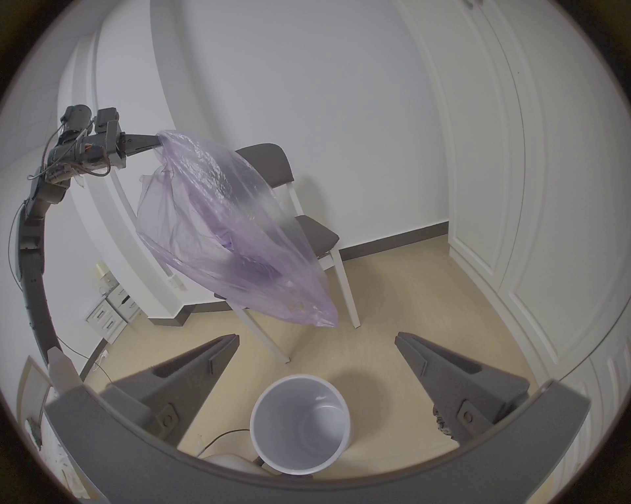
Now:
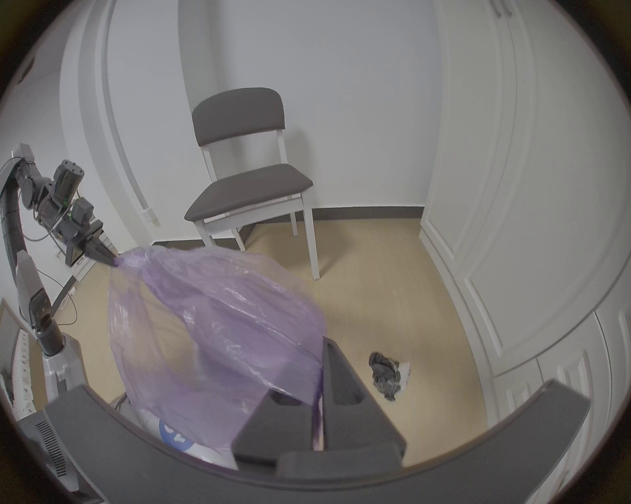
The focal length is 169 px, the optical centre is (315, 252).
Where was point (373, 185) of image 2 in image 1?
[391, 214]
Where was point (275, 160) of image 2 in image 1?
[291, 214]
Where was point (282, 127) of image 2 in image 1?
[291, 179]
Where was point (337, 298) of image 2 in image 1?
[383, 344]
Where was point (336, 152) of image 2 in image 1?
[348, 191]
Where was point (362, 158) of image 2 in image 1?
[374, 191]
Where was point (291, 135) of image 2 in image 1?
[300, 184]
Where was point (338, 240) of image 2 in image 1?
[369, 279]
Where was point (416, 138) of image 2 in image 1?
[422, 156]
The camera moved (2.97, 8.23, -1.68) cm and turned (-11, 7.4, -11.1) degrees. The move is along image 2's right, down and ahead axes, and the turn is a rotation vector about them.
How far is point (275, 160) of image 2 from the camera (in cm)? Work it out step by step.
In image 1: (291, 214)
Lens distortion: too large to triangulate
Estimated depth ≈ 89.1 cm
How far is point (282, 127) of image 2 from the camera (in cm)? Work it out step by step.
In image 1: (291, 179)
Lens distortion: too large to triangulate
Estimated depth ≈ 63.0 cm
